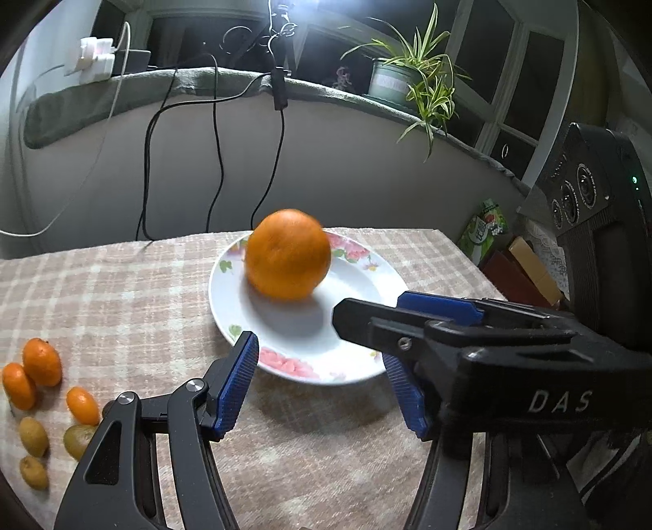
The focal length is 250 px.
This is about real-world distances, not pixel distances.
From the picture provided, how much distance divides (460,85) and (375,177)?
1.327 m

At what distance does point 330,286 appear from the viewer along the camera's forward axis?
25.0cm

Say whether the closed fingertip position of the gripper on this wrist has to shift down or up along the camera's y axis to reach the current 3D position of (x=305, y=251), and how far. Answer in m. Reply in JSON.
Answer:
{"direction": "up", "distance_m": 0.050}

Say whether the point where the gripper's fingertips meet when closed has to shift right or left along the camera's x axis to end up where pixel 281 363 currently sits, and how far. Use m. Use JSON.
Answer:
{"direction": "left", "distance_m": 0.025}

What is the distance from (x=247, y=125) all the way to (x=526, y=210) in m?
1.112

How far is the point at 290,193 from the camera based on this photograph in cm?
43.4

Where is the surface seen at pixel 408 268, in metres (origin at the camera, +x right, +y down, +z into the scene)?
(0.119, -0.004, 0.329)

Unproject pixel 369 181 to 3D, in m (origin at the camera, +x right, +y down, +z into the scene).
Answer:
(0.099, -0.184, 0.484)

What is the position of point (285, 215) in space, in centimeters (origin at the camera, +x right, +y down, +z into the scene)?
(-2.9, -4.5, 19.8)

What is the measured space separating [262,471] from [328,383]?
0.073 meters

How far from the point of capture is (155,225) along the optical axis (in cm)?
35.3

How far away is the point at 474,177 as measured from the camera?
599 millimetres

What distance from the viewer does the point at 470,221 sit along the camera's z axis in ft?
2.411

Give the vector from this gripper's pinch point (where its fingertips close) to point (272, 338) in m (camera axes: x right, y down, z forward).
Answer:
(-0.037, 0.016, 0.054)

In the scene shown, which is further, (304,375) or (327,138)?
(327,138)

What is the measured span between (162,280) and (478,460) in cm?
32.9

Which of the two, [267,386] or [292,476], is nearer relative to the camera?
[292,476]

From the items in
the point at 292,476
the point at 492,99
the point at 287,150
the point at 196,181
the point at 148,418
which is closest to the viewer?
the point at 148,418

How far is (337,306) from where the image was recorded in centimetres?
10.9

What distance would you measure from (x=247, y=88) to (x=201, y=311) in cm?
28.0

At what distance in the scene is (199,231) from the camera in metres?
0.400

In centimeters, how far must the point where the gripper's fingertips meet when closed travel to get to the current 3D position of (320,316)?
9.0

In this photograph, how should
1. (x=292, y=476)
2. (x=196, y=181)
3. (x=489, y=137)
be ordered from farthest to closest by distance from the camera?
(x=489, y=137) > (x=196, y=181) > (x=292, y=476)

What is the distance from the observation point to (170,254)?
0.233 metres

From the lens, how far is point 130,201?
305 mm

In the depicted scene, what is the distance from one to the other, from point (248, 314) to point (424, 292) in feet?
0.711

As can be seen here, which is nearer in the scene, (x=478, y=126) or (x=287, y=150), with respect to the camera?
(x=287, y=150)
